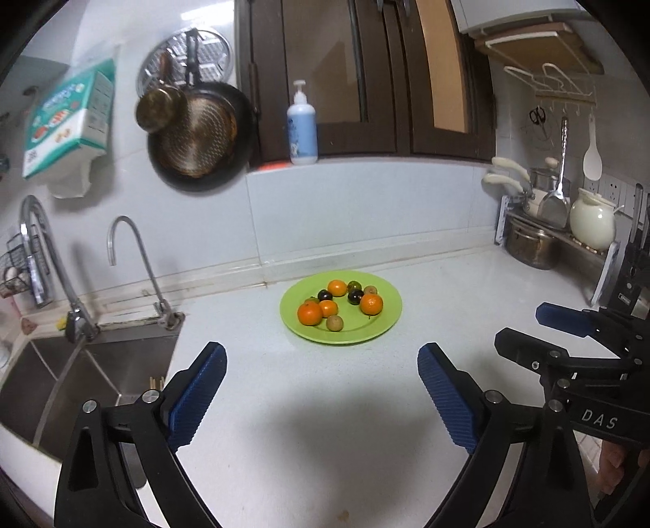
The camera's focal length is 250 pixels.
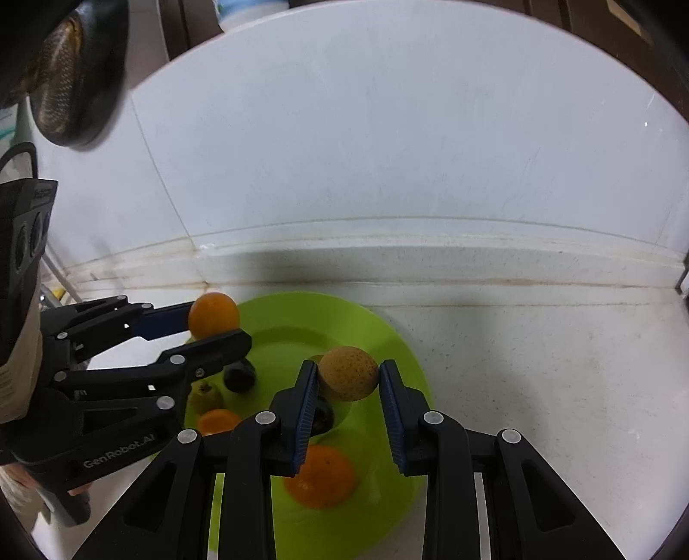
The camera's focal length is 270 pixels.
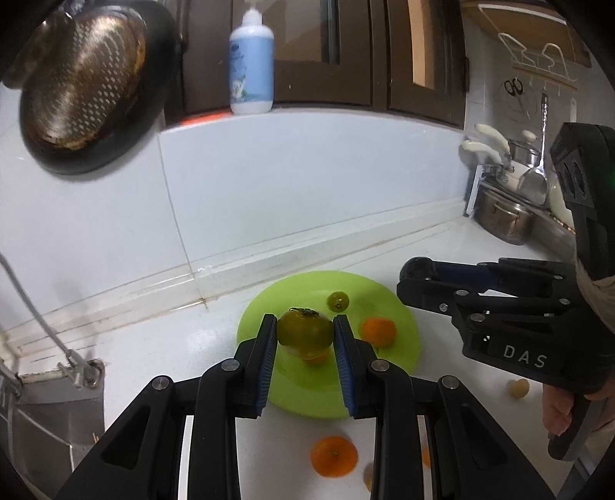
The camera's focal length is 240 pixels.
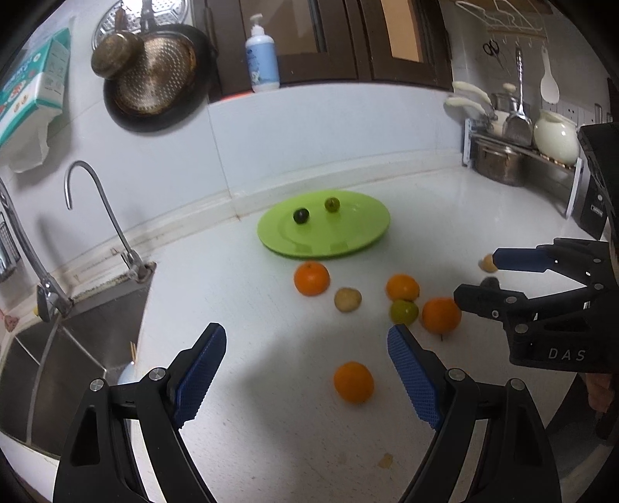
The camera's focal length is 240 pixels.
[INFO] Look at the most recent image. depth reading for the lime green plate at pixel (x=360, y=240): 12.9 in
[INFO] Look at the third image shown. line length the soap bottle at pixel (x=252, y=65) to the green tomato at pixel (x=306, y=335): 11.8 in
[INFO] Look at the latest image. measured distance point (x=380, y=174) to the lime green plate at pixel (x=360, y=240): 12.1 in
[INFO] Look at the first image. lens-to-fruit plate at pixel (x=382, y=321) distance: 15.6 in
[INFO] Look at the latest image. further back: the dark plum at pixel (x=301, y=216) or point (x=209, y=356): The dark plum at pixel (x=301, y=216)
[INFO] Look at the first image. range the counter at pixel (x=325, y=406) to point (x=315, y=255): 13.9 in
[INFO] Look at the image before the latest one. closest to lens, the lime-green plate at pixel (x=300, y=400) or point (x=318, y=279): The lime-green plate at pixel (x=300, y=400)
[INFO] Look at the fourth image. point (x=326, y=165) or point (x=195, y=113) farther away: Point (x=326, y=165)
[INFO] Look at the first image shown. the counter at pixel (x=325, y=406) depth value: 11.1 in
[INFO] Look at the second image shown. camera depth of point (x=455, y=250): 8.5 in
